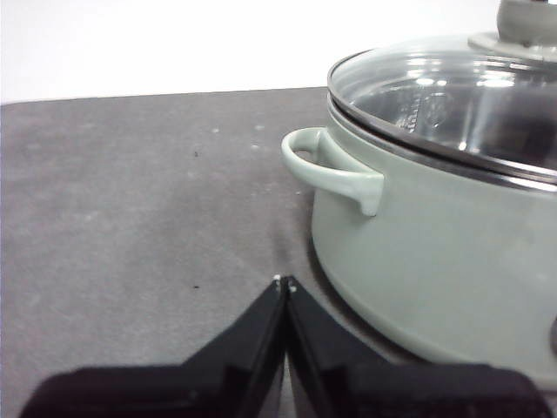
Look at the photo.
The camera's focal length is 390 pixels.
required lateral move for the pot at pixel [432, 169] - right
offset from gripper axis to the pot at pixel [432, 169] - 2.6in right / 1.0in up
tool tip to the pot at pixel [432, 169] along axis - 2.3in
